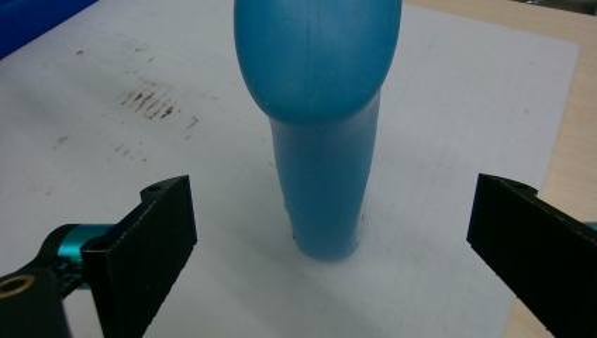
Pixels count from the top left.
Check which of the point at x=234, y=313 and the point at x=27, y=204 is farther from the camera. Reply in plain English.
The point at x=27, y=204, I'd say.
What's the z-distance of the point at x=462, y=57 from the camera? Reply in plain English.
It's about 30.4 centimetres away.
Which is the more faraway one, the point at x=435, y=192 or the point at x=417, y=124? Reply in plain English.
The point at x=417, y=124 sits farther back.
